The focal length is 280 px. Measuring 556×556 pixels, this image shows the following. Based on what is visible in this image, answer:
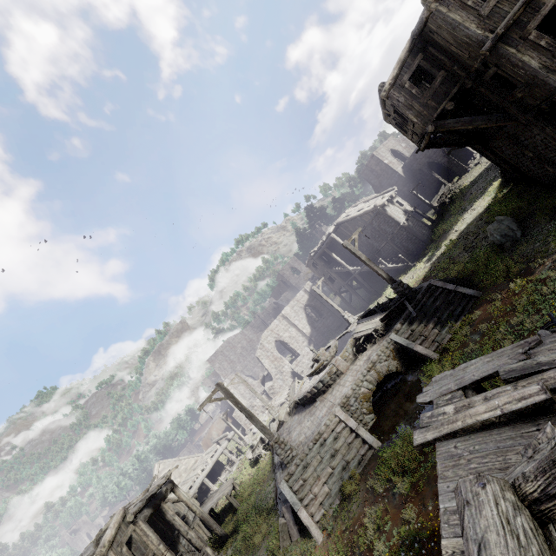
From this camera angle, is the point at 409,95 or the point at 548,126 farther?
the point at 409,95

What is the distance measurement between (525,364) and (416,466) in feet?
20.1

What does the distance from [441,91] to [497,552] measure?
15.4m

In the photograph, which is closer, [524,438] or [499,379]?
[524,438]

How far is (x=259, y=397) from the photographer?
73.3ft

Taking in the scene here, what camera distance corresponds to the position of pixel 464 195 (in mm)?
28484

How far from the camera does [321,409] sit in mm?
14242

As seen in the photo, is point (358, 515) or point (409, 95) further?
point (409, 95)

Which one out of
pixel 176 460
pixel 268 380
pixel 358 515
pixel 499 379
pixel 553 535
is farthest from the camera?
pixel 268 380

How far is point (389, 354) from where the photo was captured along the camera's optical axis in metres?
13.1

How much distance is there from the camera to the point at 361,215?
31484 millimetres

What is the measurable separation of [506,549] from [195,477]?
3141 cm

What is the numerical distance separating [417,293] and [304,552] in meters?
12.0

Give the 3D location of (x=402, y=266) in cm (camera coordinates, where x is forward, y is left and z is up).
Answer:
(2914, -1307, 123)

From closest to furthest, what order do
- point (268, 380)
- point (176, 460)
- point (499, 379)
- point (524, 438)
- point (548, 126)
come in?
point (524, 438) → point (499, 379) → point (548, 126) → point (176, 460) → point (268, 380)

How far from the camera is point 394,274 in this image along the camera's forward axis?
32750 mm

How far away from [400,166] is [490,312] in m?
35.2

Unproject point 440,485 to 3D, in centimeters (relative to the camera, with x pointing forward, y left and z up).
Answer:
(346, -203, -258)

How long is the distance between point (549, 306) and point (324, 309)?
106 feet

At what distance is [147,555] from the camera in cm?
1164

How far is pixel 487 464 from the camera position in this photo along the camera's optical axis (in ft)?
10.8

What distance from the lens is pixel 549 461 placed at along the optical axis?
2037 mm

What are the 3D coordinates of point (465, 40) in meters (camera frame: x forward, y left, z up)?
(10.01, -6.74, 8.55)
